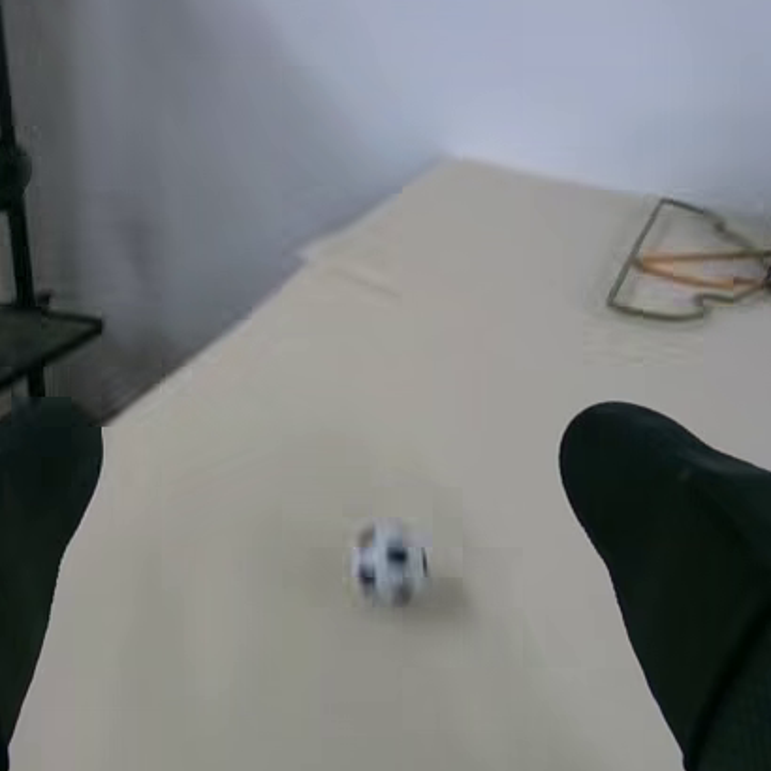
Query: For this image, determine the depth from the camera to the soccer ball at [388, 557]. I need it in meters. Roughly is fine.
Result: The camera is 0.21 meters from the soccer ball at [388, 557].
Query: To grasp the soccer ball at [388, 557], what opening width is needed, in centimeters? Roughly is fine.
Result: Best guess: 2 centimeters.
